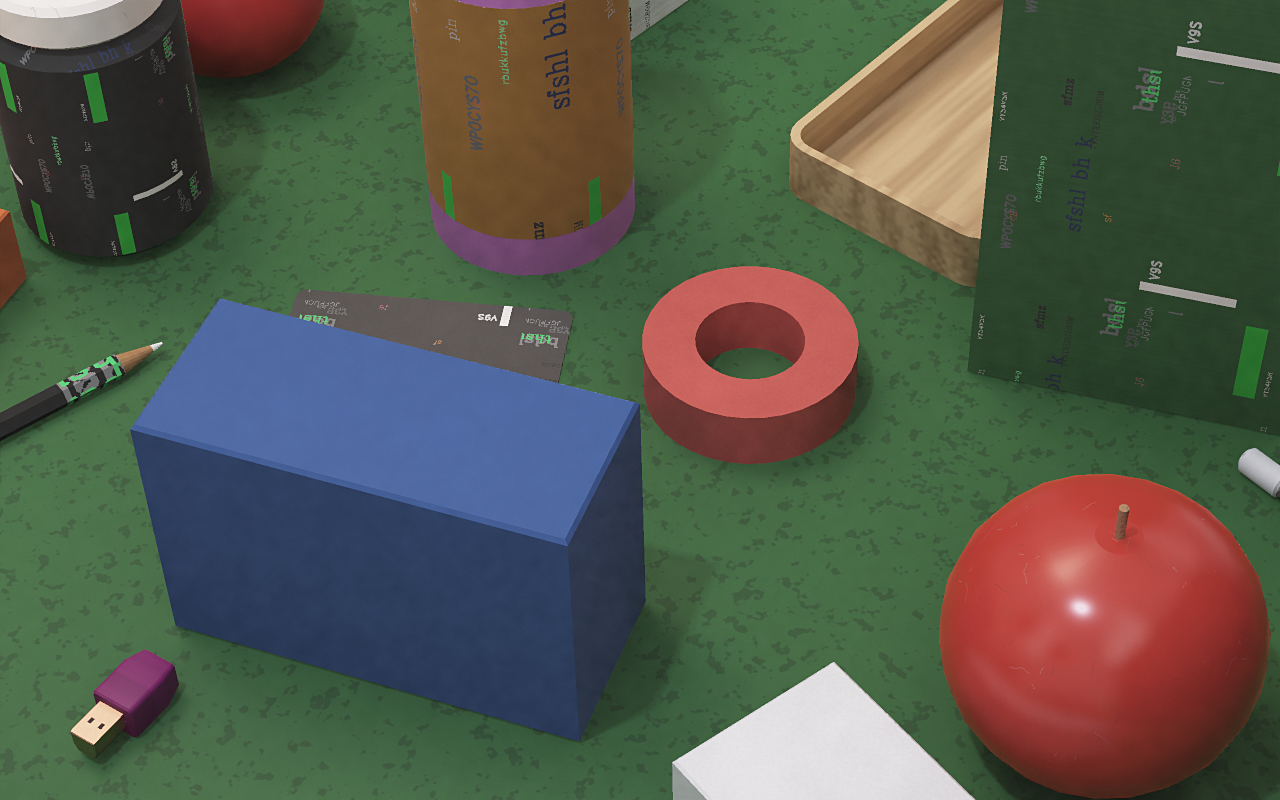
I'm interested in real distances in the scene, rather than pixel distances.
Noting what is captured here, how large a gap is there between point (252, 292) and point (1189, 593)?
0.320m

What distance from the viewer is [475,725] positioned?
69.4 centimetres

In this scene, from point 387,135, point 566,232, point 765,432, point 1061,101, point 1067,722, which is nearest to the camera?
point 1067,722

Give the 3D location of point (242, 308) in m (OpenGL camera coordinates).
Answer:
(-0.104, 0.024, -0.691)

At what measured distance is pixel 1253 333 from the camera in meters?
0.736

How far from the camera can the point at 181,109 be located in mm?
798

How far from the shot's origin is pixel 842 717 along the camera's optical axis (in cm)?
64.8

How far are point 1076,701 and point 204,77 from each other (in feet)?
1.320

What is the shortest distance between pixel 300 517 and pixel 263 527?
14 millimetres

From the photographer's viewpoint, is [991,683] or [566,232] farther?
[566,232]

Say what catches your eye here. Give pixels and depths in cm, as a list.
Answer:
- plug (126, 702): 68.7 cm

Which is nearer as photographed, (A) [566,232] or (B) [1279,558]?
(B) [1279,558]

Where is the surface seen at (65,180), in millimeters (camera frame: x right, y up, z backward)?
(-173, 66, -794)

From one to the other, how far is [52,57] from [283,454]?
177 millimetres

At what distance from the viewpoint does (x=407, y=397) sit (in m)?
0.667

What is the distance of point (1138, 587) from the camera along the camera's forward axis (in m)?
0.627

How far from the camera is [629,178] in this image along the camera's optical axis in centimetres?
81.6

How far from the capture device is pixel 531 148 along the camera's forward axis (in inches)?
30.61
